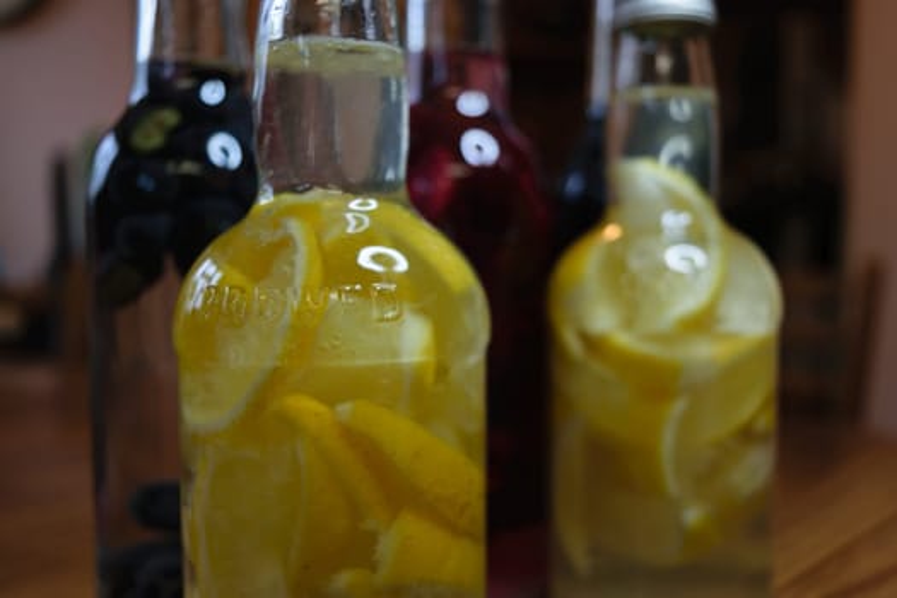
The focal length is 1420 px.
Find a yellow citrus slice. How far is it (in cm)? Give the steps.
Position in the image: (243, 316)
Edge pixels: (190, 431), (287, 221)
Apparent span = sqrt((287 - 190)^2 + (431 - 221)^2) = 231 px
Actual span: about 5.9 cm
Depth = focal length * actual span / apparent span = 1420 * 5.9 / 231 = 36.3 cm
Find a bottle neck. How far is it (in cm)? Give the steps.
Position in the image: (665, 99)
Edge pixels: (650, 24), (711, 195)
Apparent span = sqrt((711 - 650)^2 + (195 - 24)^2) = 182 px
Actual span: about 5.9 cm
Depth = focal length * actual span / apparent span = 1420 * 5.9 / 182 = 46.0 cm
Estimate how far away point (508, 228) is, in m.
0.462
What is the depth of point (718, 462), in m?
0.439
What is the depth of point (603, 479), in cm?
44.1
